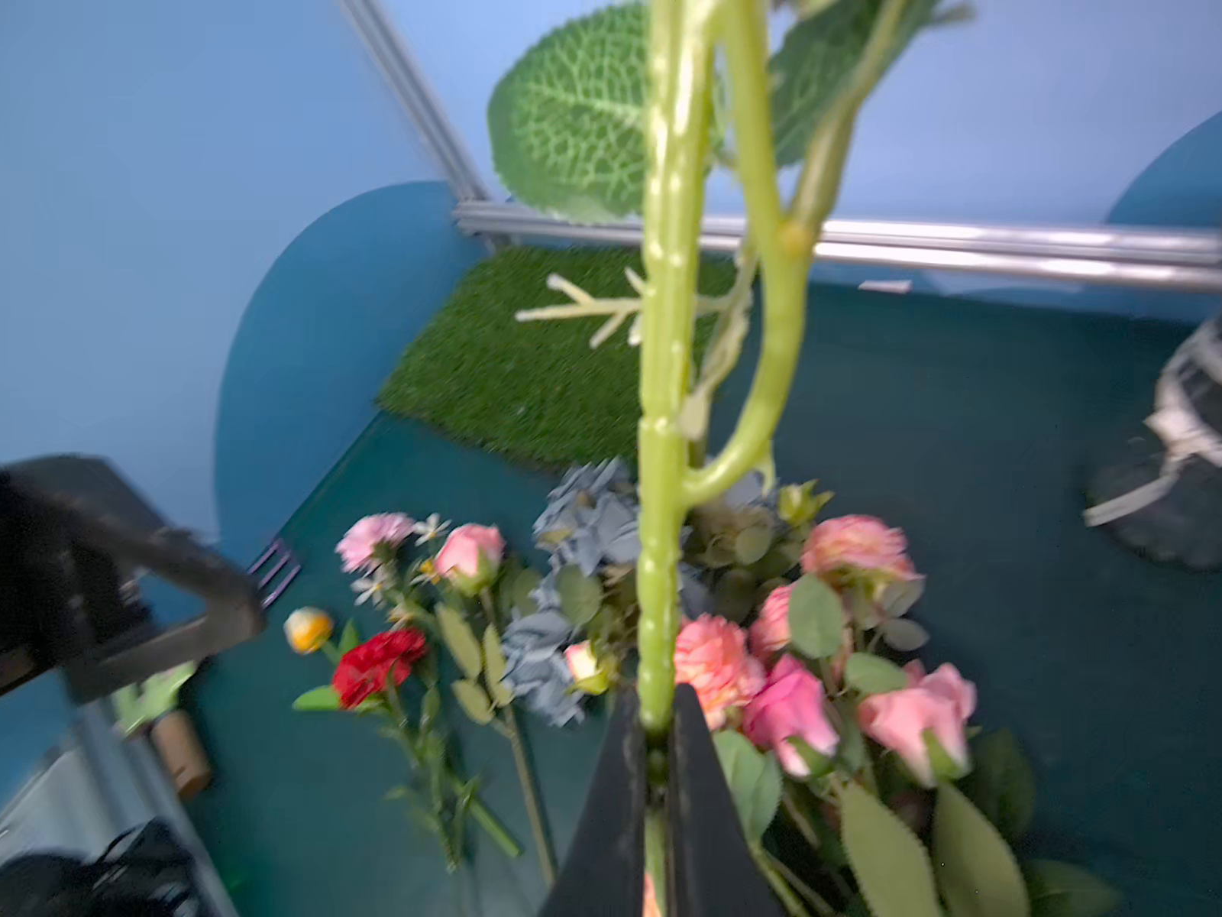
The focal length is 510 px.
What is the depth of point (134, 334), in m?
0.546
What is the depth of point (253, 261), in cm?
61.9
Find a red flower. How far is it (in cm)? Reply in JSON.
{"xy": [383, 657], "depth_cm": 43.9}
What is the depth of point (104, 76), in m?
0.492
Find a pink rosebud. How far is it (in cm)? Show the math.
Pixel: (785, 711)
Edges: (770, 747), (823, 687)
Apparent size = sqrt((823 - 770)^2 + (747 - 687)^2) = 80 px
Real size ≈ 4.5 cm
Depth = focal length * real size / apparent size = 510 * 4.5 / 80 = 28.7 cm
